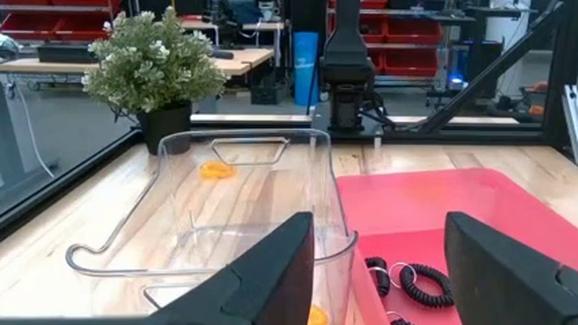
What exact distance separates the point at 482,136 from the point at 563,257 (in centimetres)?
41.7

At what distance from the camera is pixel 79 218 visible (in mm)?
545

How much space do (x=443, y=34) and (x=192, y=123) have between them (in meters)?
3.16

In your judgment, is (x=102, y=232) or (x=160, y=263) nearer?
(x=160, y=263)

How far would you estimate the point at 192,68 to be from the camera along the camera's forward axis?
0.68 metres

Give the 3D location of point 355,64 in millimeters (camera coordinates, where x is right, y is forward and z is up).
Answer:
(108, 701, 159)

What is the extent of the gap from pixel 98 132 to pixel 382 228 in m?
3.09

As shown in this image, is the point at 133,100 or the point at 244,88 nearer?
the point at 133,100

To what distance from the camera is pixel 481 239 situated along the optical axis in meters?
0.08

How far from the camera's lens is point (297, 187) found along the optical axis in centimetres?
59.6

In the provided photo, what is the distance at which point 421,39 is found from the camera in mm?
3434

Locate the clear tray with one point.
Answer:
(251,229)

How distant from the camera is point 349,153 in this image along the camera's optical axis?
716 mm

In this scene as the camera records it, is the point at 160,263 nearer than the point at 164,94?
Yes

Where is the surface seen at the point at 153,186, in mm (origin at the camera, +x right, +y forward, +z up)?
(-176, 602, -31)

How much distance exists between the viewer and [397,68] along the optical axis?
352.8 cm

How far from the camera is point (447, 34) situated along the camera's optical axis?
3.49 metres

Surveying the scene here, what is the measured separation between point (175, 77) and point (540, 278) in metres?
0.65
